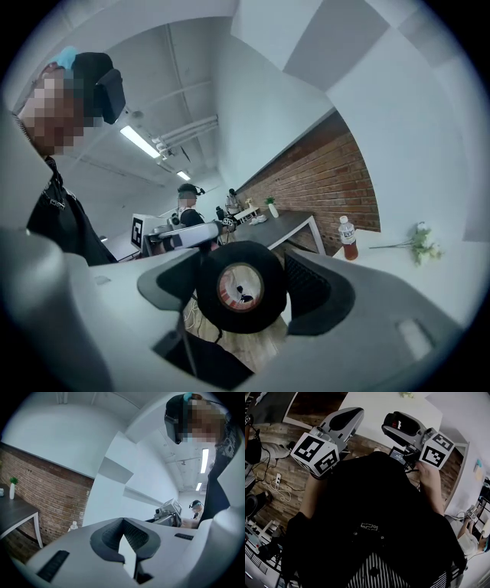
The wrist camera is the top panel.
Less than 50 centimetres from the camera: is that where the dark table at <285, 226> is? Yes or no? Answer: no
